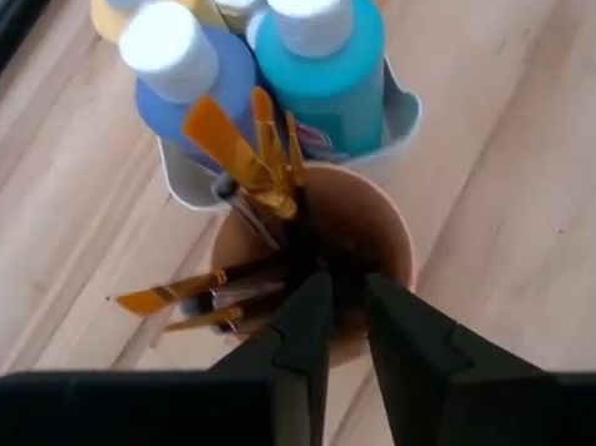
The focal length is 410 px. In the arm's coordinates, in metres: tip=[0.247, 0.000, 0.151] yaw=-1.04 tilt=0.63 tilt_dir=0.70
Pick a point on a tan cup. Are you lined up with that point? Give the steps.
Tan cup: at (335, 251)
Where the gripper would land if lowered vertically: (360, 319)
Offset right in the picture ≈ -0.007 m
Offset up in the picture ≈ 0.022 m
Picture right, in the arm's axes = (cos(yaw), sin(yaw)) = (cos(-1.04), sin(-1.04)) = (0.506, -0.862)
Picture up, in the arm's axes = (-sin(yaw), cos(yaw)) = (0.862, 0.506)
Move = offset right * picture right + offset up * picture up = -0.007 * (0.506, -0.862) + 0.022 * (0.862, 0.506) = (0.015, 0.017) m
Target = tip + move = (0.247, 0.000) + (0.015, 0.017) = (0.262, 0.017) m
Length of the move = sqrt(0.015^2 + 0.017^2) = 0.023 m
Lined up (within 0.02 m)? 0.023 >= 0.02, so no
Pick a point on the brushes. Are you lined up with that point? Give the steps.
Brushes: at (242, 153)
Where the gripper would land if lowered vertically: (360, 319)
Offset right in the picture ≈ -0.030 m
Offset up in the picture ≈ 0.042 m
Picture right, in the arm's axes = (cos(yaw), sin(yaw)) = (cos(-1.04), sin(-1.04)) = (0.506, -0.862)
Picture up, in the arm's axes = (-sin(yaw), cos(yaw)) = (0.862, 0.506)
Move = offset right * picture right + offset up * picture up = -0.030 * (0.506, -0.862) + 0.042 * (0.862, 0.506) = (0.021, 0.047) m
Target = tip + move = (0.247, 0.000) + (0.021, 0.047) = (0.268, 0.047) m
Length of the move = sqrt(0.021^2 + 0.047^2) = 0.051 m
Lined up (within 0.02 m)? 0.051 >= 0.02, so no
